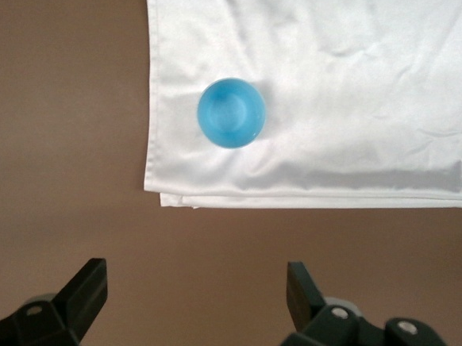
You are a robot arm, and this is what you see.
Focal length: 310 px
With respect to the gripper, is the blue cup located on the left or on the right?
right
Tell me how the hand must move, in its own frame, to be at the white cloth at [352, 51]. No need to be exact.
right 19 centimetres; up 18 centimetres; forward 26 centimetres
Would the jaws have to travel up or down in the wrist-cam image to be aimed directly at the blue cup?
up
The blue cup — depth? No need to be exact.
33 centimetres
